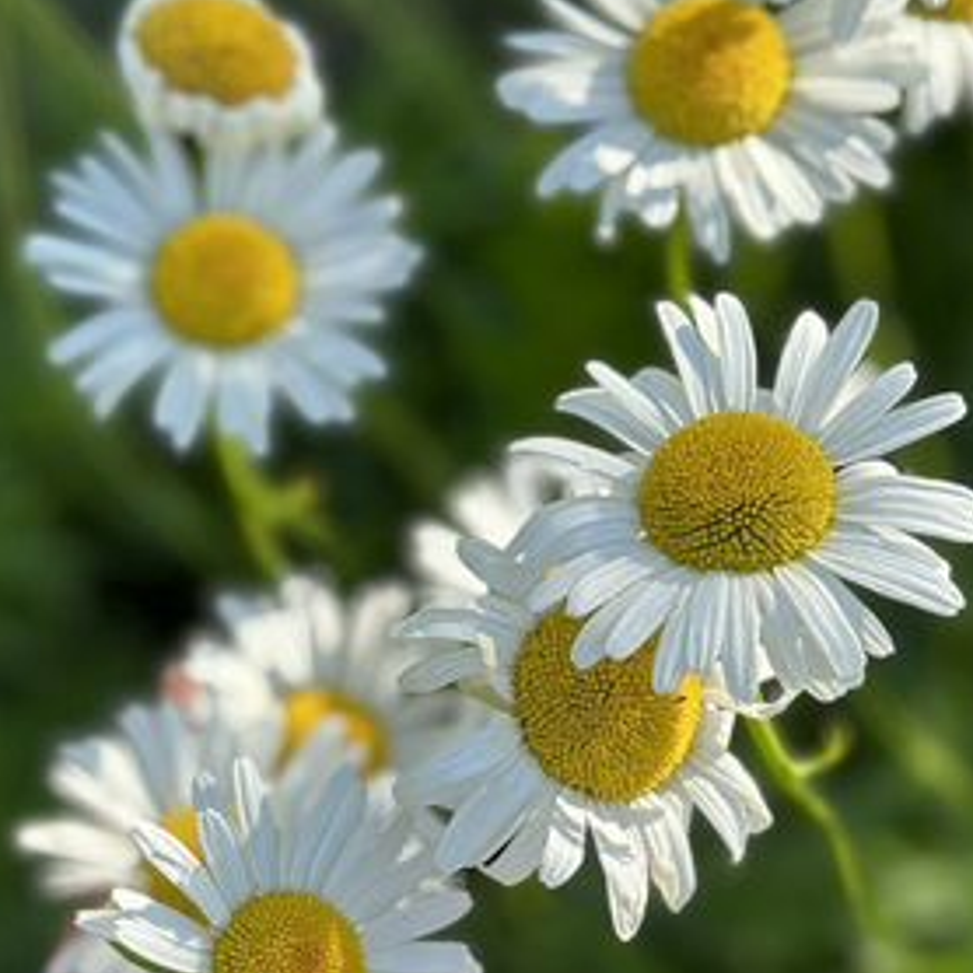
the white daisy near column 750, row 509 broader than 2 centimeters
Reply YES or NO.
YES.
How far back from the lens is the white daisy near column 750, row 509? No need to be exact. Tell me briefly.
The distance between the lens and the white daisy near column 750, row 509 is 41 centimeters.
